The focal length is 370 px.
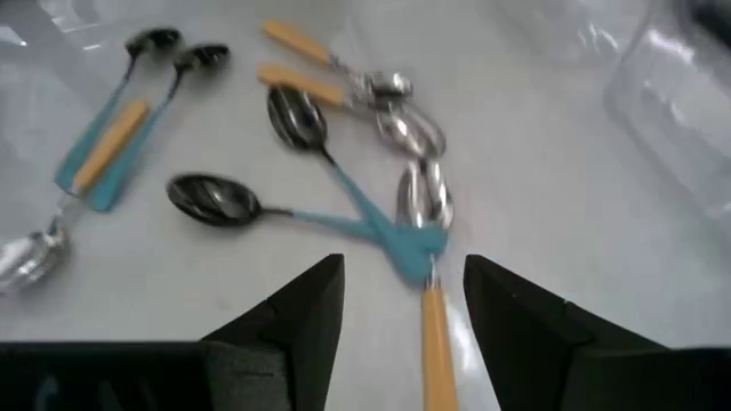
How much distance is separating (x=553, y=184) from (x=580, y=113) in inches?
3.36

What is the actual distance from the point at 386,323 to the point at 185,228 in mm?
165

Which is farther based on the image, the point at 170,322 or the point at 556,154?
the point at 556,154

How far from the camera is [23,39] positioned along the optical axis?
388 millimetres

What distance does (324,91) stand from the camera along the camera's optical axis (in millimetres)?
332

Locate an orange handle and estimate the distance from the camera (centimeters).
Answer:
(434, 344), 22.9 centimeters

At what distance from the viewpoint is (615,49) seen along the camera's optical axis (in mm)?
368

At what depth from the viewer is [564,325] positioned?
0.213 feet

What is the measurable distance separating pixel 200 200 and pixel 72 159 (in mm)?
144

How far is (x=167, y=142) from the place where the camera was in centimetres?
31.7

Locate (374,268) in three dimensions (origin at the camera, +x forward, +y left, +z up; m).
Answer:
(0.260, -0.003, -0.043)

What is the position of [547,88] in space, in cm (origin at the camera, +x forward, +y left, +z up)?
(34.3, -16.5, 11.1)

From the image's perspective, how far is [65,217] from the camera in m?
0.283

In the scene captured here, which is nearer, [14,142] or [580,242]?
[580,242]

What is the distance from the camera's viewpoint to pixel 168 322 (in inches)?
9.62

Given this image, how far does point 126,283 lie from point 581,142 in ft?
1.216

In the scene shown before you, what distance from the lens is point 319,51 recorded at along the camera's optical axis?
1.193 ft

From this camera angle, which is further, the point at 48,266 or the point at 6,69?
the point at 6,69
